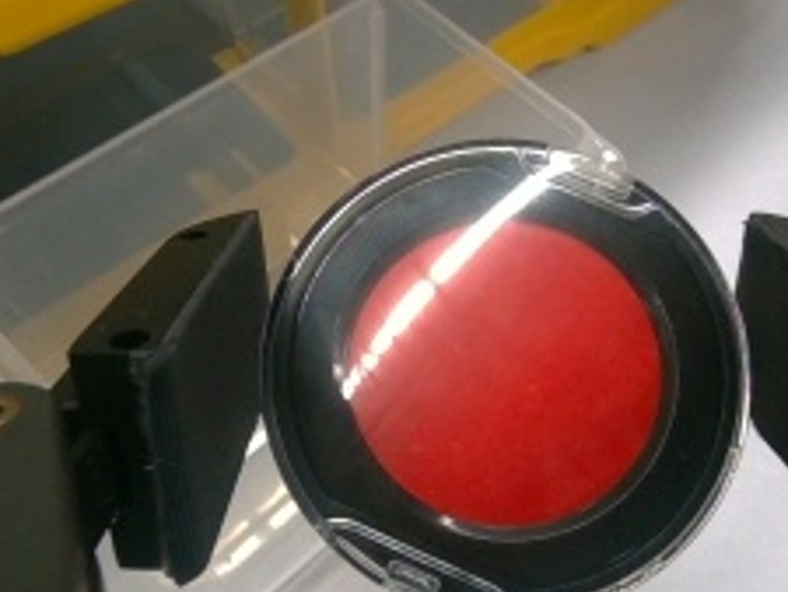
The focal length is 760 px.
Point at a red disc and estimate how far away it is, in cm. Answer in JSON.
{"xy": [499, 376], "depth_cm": 8.9}
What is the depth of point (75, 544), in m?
0.057
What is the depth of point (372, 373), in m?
0.090
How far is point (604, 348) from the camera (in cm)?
9.0
